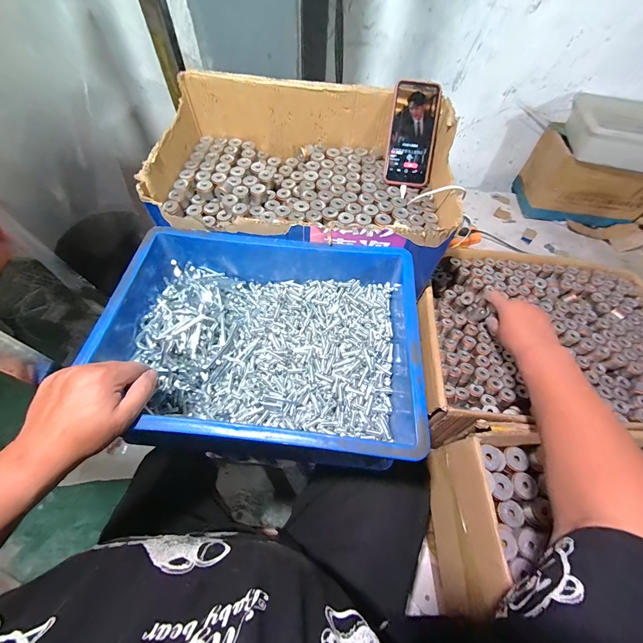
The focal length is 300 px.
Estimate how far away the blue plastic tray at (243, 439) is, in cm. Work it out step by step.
Edge pixels: (72, 362), (424, 394)
Actual size across the line of sight ≈ 50.3 cm
Size in pixels = √((424 − 72)² + (394 − 362)²) = 353 px
Depth = focal length × actual size / size in pixels = 300 × 50.3 / 353 = 42.7 cm
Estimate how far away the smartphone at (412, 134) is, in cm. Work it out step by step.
Edge pixels: (419, 81), (405, 185)
Actual size across the line of sight ≈ 18.3 cm
Size in pixels = √((419 − 405)² + (185 − 81)²) = 105 px
Depth = focal length × actual size / size in pixels = 300 × 18.3 / 105 = 52.3 cm
